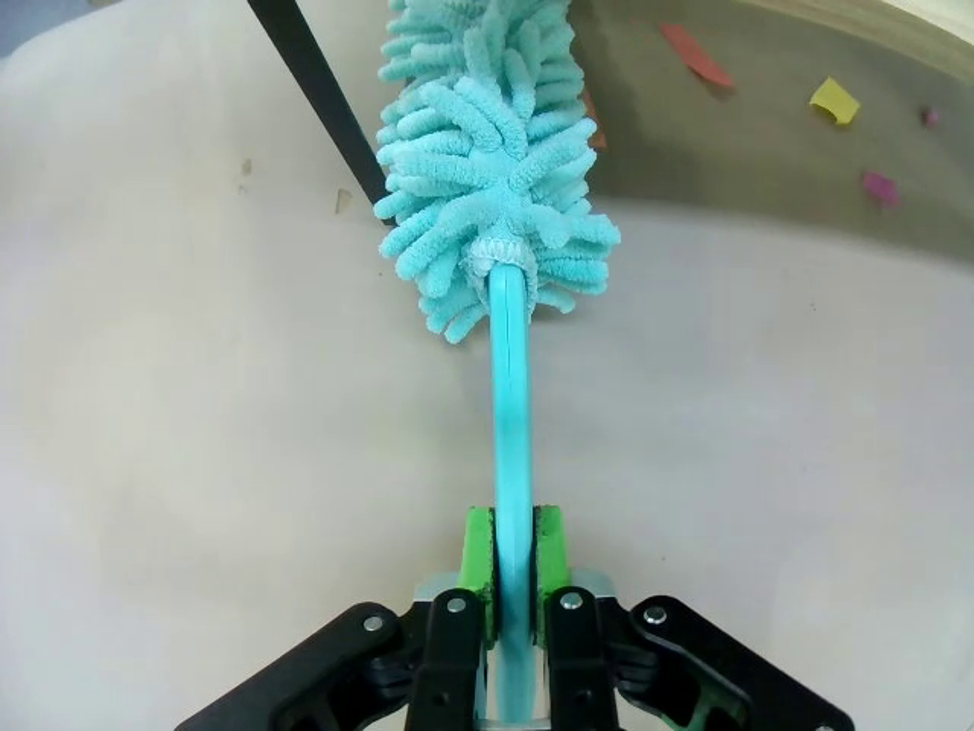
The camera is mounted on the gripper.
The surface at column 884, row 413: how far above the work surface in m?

0.000 m

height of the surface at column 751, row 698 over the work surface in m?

0.153 m

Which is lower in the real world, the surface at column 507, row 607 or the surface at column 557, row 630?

The surface at column 507, row 607

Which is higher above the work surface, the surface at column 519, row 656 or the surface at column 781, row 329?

The surface at column 519, row 656

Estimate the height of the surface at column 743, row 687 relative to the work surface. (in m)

0.151 m

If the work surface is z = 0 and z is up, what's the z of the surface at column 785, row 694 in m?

0.154 m

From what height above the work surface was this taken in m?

0.234 m

